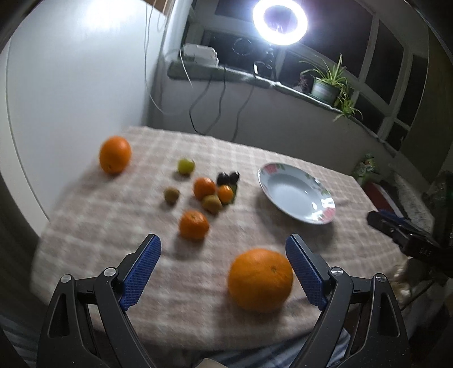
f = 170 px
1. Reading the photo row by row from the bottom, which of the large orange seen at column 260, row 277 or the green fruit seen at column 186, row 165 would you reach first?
the large orange
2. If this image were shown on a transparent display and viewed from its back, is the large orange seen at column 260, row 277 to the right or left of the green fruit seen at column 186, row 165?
left
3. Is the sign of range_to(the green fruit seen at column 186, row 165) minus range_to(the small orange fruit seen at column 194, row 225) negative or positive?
positive
